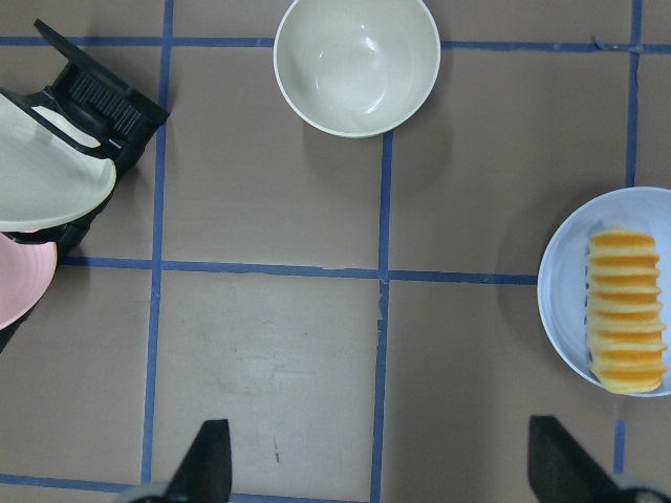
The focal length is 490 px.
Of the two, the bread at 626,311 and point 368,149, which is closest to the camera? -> the bread at 626,311
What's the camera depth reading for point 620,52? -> roughly 49.1 centimetres
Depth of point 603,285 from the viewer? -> roughly 45.5 centimetres
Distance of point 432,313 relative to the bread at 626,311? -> roughly 17.5 centimetres
